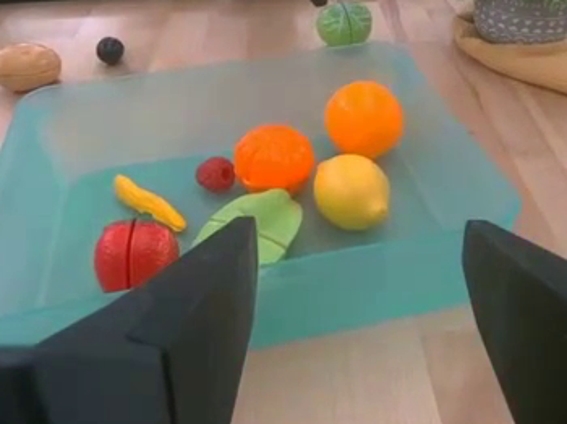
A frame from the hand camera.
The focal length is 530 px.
### After rotating the image a quarter turn to the left, would the lemon at [352, 193] sit above or below the small red berry at [216, 172]?
Above

### Reading the objects left to right like words in a sentence, does the lemon at [352, 193] come after or before the small red berry at [216, 172]?
After

